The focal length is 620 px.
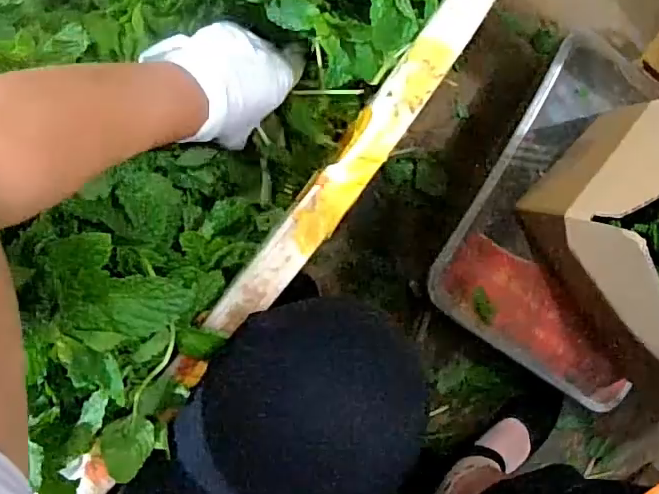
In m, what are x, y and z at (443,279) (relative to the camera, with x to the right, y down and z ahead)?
(0.114, 0.034, 0.609)

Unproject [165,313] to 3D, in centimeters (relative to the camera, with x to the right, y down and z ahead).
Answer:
(-8.4, 3.6, 31.2)

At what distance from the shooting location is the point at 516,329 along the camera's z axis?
2.014ft

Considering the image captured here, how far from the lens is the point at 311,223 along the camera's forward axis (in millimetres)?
333

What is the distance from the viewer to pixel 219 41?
0.405 metres

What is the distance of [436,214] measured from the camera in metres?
0.693

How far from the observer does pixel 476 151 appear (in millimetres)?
698

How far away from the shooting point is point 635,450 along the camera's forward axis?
735mm

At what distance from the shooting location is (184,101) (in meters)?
0.360

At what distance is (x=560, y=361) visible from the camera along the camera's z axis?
624 millimetres

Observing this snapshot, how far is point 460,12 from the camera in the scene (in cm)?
33.3

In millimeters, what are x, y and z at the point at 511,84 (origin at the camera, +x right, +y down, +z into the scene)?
(220, -182, 689)
